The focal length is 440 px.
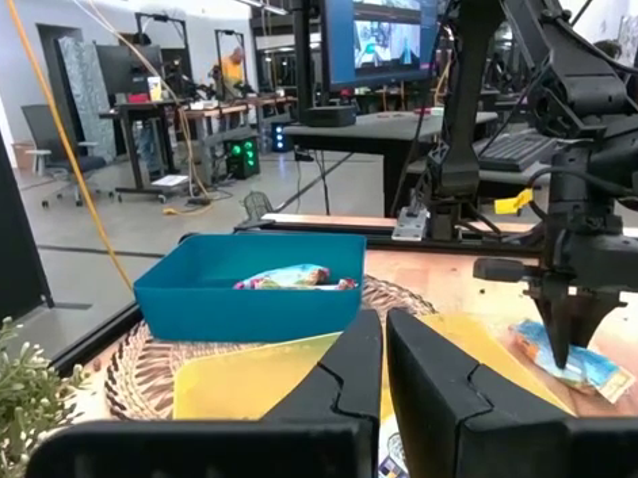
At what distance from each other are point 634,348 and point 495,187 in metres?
0.571

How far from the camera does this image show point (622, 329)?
478 millimetres

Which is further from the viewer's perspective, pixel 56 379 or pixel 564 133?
pixel 564 133

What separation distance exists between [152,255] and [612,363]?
116.94 inches

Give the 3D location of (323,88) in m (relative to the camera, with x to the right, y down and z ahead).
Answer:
(0.012, -0.401, 1.175)

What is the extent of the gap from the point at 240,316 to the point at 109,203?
4.310 m

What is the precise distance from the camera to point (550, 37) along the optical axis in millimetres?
422

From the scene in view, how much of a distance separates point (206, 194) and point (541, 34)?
4.126m

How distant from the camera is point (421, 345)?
0.267 feet

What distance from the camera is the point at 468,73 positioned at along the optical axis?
0.603 m

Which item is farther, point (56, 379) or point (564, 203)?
point (564, 203)

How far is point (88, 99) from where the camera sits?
4.887 m

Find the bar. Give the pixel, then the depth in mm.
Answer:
(591, 373), 386 mm

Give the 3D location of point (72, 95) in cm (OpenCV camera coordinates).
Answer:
(-265.5, -154.8, 483.6)

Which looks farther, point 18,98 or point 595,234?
point 18,98

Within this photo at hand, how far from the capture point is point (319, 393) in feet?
0.209

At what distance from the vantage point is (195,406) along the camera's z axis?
348 millimetres

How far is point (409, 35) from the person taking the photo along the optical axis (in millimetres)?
1396
